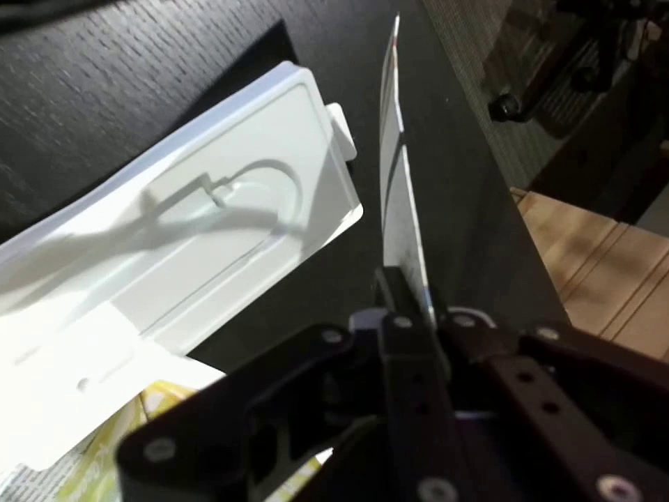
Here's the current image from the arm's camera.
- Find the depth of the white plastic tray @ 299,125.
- 25.6 cm
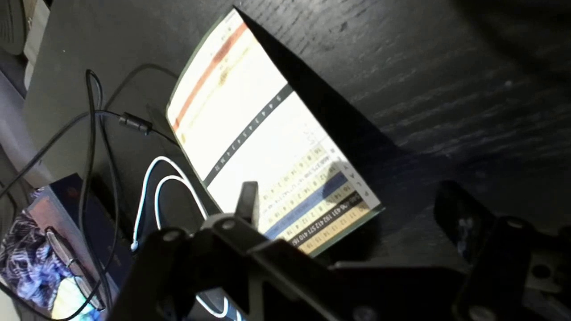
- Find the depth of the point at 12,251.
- 145.8 cm
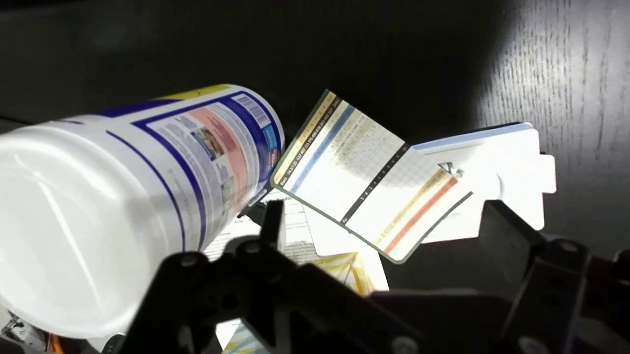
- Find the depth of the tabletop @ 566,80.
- 28.1 cm
